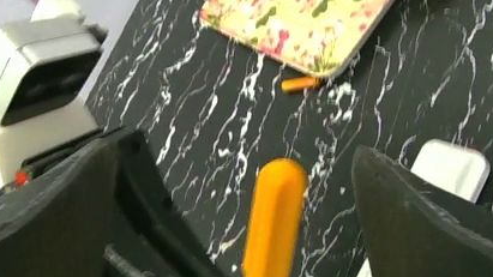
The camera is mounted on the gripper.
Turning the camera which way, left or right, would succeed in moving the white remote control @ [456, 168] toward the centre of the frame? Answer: right
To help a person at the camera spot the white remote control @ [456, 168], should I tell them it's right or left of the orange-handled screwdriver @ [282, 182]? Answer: right
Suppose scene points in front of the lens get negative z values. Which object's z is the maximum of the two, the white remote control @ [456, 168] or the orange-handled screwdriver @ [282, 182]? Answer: the orange-handled screwdriver
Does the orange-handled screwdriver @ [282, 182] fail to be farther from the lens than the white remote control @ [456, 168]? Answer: yes
